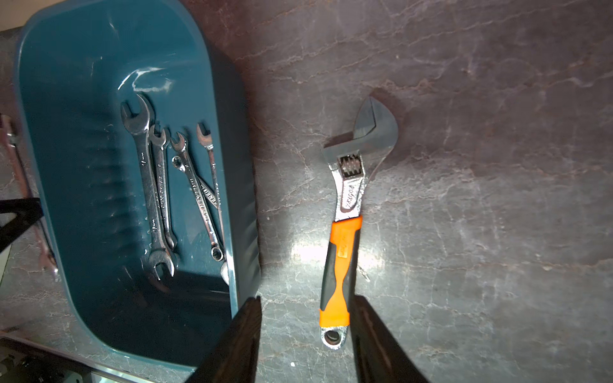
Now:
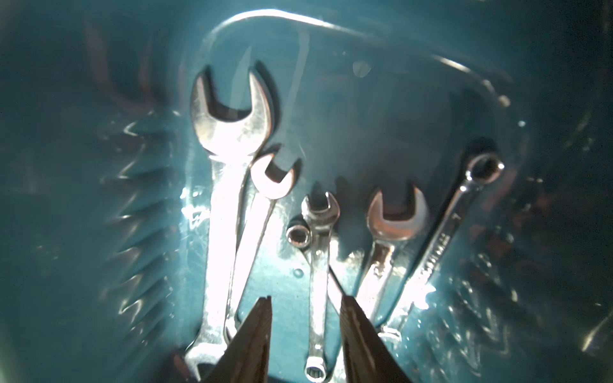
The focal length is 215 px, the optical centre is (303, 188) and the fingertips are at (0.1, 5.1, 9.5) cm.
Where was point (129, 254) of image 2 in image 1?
[108, 196]
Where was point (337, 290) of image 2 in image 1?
[206, 187]
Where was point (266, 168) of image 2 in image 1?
[153, 132]
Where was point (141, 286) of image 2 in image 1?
[117, 214]
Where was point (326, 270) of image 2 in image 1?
[195, 176]
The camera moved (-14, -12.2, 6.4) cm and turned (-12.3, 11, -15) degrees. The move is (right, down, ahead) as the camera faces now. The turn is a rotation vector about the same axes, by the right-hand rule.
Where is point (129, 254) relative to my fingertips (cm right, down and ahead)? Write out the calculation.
Same point in image 1: (108, 196)
Lens distortion: small
Without the rotation = (108, 196) rotated by (12.3, -11, 15) degrees = (16, 73)
Disparity in y = 73 − 254 = -181 px
Pixels from centre = 73 − 188 = -115 px
Depth = (focal length × move down − pixels from centre × move ahead) ÷ disparity = (215 × (-12.2) − (-115) × 6.4) ÷ (-181) = (-2623 − (-736)) ÷ (-181) = -1887 ÷ (-181) = 10.4 cm
Right of the camera ≈ -8.4 cm
Down from the camera ≈ 3.0 cm
From the fingertips = (right, down, depth) − fingertips = (-8.4, 3.0, 10.4) − (0.1, 5.1, 9.5) = (-8.5, -2.1, 0.9) cm
Between the fingers? no
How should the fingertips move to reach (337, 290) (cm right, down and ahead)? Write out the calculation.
Same point in image 1: (206, 187)
Lens distortion: small
Without the rotation = (206, 187) rotated by (12.3, -11, 15) degrees = (157, 102)
Disparity in y = 102 − 290 = -188 px
Pixels from centre = 102 − 188 = -86 px
Depth = (focal length × move down − pixels from centre × move ahead) ÷ disparity = (215 × (-12.2) − (-86) × 6.4) ÷ (-188) = (-2623 − (-550.4)) ÷ (-188) = -2072.6 ÷ (-188) = 11.0 cm
Right of the camera ≈ 1.7 cm
Down from the camera ≈ 4.8 cm
From the fingertips = (right, down, depth) − fingertips = (1.7, 4.8, 11.0) − (0.1, 5.1, 9.5) = (1.6, -0.3, 1.5) cm
Between the fingers? maybe
